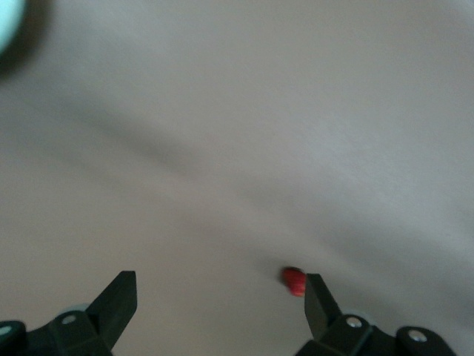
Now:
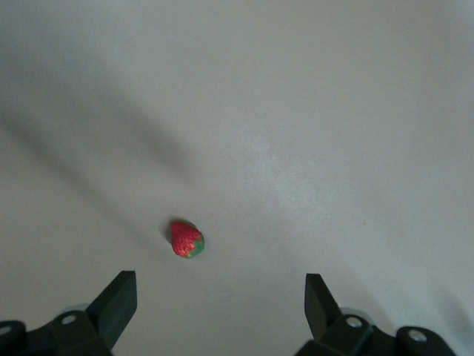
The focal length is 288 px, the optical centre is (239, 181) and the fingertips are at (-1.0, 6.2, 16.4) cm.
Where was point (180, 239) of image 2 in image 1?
[294, 284]
